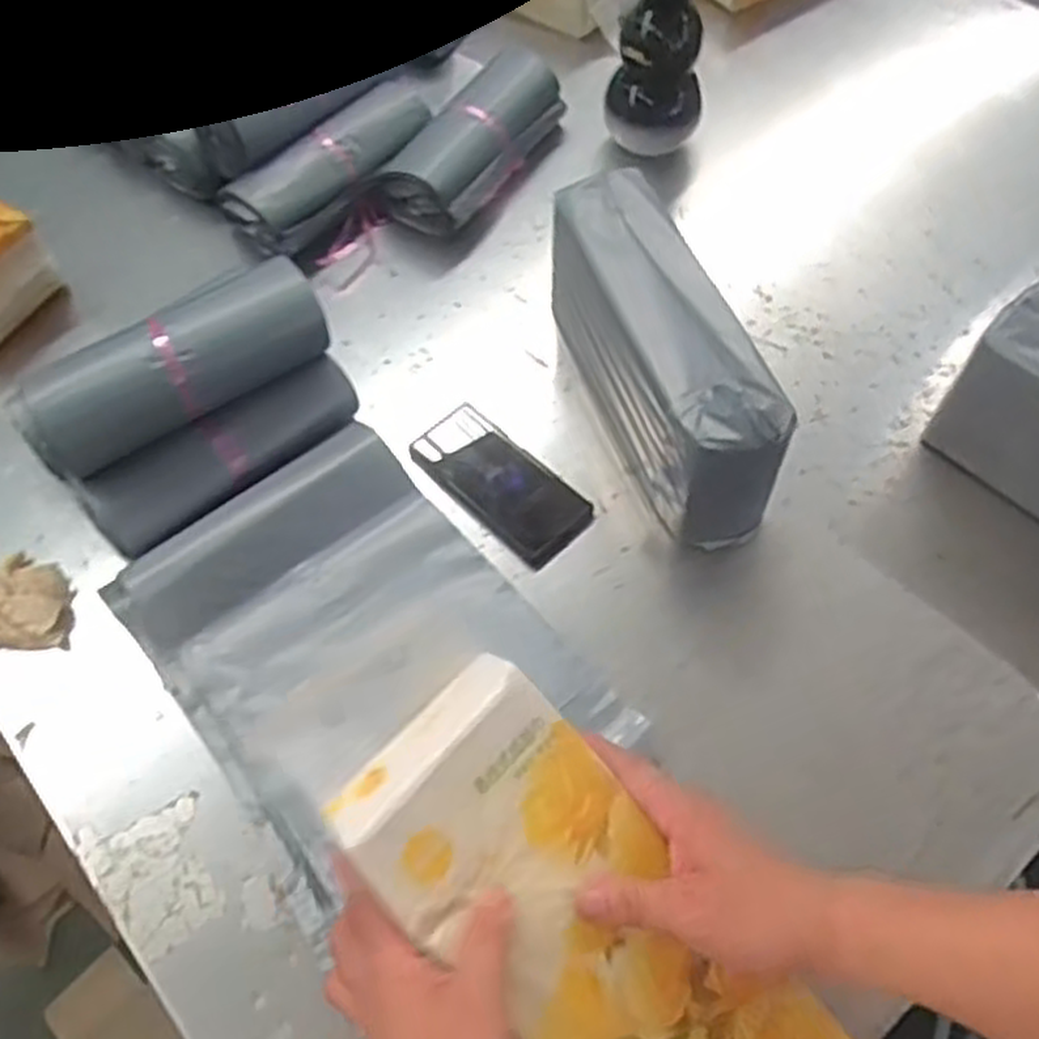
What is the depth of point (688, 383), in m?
0.730
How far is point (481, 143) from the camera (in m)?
0.956
